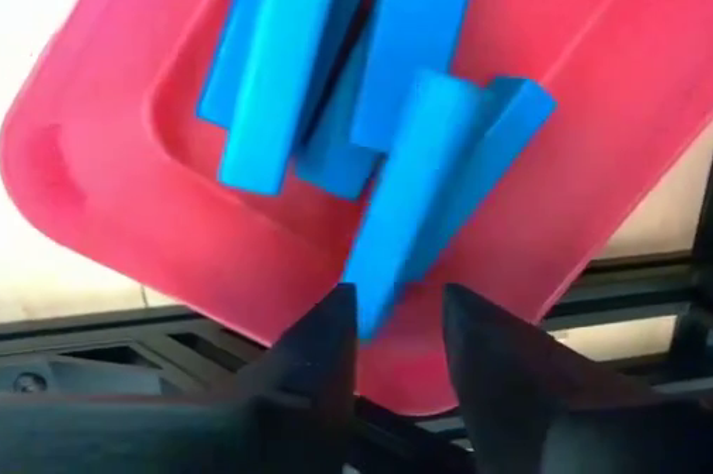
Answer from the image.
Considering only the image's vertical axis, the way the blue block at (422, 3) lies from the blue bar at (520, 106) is up.
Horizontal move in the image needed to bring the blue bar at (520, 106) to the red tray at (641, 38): right.
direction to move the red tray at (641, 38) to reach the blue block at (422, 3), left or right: left
